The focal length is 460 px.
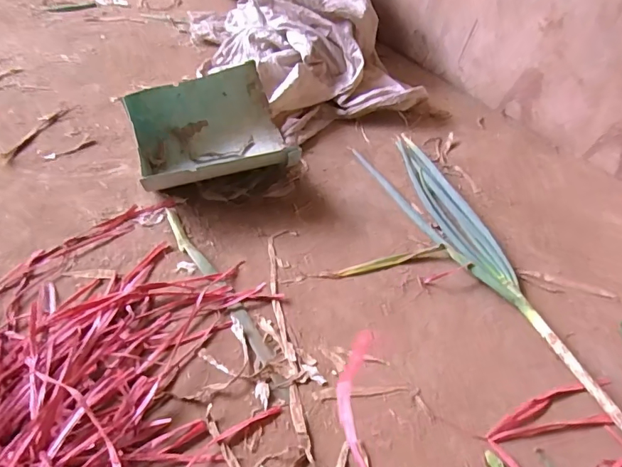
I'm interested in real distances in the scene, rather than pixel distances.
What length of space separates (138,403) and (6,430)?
7.47 inches

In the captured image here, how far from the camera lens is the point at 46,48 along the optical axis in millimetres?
1464

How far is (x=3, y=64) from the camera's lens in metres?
1.375

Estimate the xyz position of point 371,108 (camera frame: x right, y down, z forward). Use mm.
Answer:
(170, -350, 1302)

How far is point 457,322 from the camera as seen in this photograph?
2.967ft

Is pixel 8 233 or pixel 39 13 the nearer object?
pixel 8 233

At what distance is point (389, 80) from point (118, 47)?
2.899ft

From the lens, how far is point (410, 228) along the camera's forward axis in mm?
1064

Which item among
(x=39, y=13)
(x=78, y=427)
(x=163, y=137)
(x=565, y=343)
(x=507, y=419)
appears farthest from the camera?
(x=39, y=13)

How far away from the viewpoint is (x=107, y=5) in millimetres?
1684

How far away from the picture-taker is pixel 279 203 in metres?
1.087

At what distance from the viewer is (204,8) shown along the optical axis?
173.5 centimetres

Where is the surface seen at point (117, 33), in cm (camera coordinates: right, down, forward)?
(-65.1, -67.3, 155.9)

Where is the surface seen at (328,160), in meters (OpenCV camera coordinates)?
(0.045, -0.191, 1.213)

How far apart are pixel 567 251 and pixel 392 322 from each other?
472 mm

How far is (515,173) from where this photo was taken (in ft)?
4.096

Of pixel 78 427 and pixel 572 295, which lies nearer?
pixel 78 427

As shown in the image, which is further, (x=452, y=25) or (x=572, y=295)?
(x=452, y=25)

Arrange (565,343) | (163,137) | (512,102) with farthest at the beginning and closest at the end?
1. (512,102)
2. (163,137)
3. (565,343)

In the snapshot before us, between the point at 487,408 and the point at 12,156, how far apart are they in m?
1.175

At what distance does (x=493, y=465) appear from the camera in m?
0.727

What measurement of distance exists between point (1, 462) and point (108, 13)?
152.9cm

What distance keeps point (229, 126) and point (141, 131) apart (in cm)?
21.5
